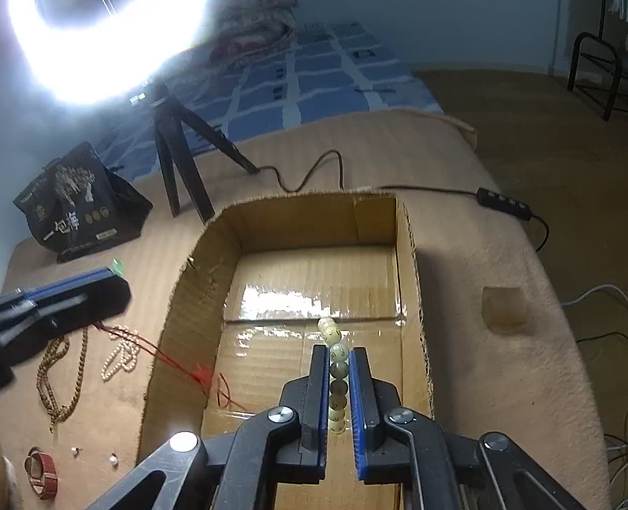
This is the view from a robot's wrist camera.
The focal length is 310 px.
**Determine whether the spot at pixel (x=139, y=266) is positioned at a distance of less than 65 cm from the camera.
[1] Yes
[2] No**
1

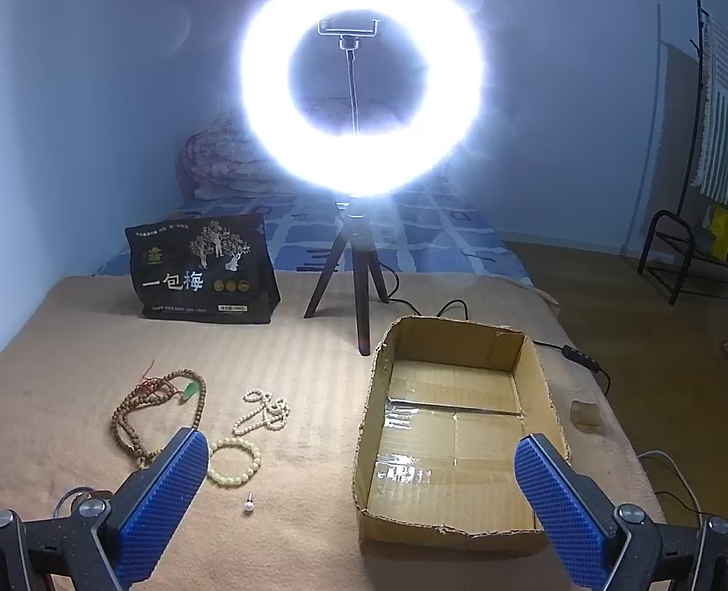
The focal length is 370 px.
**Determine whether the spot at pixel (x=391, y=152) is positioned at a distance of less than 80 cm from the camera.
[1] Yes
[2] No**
1

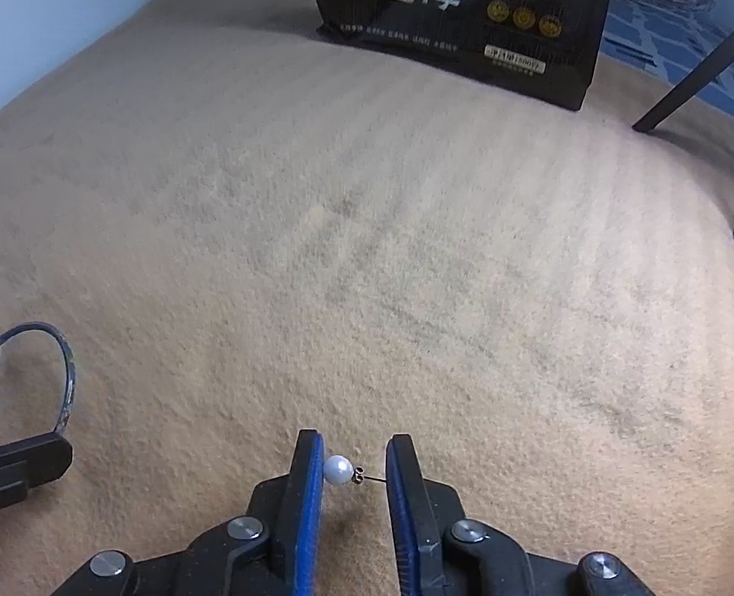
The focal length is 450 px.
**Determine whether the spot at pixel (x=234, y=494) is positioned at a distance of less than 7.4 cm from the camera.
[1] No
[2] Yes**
1

